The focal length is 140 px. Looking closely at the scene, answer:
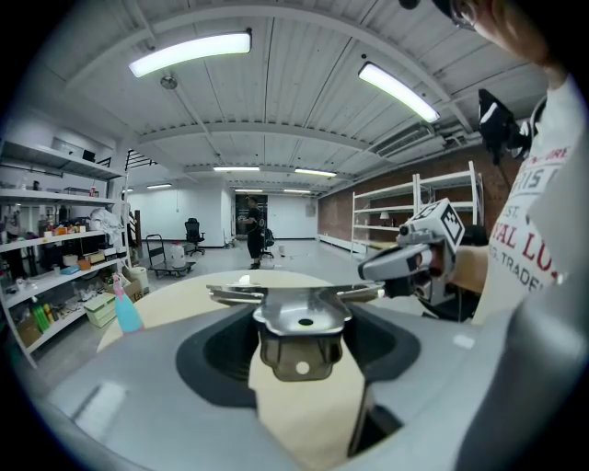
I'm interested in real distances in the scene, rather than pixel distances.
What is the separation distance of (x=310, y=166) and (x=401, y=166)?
8.099ft

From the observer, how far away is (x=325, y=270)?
9.356 feet

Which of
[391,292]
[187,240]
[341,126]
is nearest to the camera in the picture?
[391,292]

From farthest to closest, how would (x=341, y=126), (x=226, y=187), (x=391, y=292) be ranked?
(x=226, y=187) → (x=341, y=126) → (x=391, y=292)

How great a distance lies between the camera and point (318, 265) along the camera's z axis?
316.7 cm

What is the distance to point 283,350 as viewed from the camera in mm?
72

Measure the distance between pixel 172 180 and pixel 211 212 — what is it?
194.6 cm

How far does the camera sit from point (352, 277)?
2.514 metres

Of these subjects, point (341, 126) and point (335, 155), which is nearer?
point (341, 126)

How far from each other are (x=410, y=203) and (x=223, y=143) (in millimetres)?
4280

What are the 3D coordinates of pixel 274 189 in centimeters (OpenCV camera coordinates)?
(-80.1, -172.9, 496.1)

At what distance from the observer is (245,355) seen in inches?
2.94

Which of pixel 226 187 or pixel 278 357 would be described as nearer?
pixel 278 357

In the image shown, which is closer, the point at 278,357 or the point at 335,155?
the point at 278,357

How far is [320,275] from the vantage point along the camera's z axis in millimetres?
2632

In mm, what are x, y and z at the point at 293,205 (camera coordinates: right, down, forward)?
(-122, -1128, 5121)

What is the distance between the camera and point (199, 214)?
421.6cm

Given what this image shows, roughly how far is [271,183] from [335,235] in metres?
3.029

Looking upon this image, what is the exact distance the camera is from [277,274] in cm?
86.9

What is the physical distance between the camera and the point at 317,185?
16.538 ft

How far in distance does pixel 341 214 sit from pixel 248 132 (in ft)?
12.440

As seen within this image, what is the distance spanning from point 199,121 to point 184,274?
109.20 inches

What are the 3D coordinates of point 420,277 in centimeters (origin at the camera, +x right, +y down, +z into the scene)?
(19.2, 6.5, 16.9)
